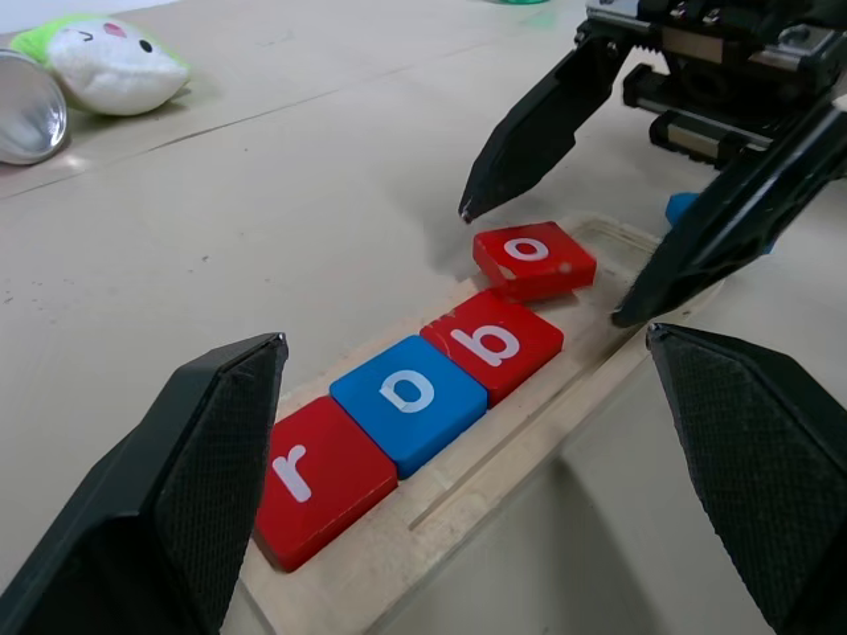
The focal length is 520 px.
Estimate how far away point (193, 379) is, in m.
0.074
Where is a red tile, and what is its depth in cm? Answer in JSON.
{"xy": [531, 261], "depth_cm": 16.5}
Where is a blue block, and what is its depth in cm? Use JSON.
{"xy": [410, 397], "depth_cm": 13.6}
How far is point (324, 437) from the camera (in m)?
0.127
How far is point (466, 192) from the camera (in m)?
0.180
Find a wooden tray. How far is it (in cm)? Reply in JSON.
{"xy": [357, 578], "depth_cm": 10.8}
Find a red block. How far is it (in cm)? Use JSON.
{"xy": [495, 338], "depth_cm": 15.1}
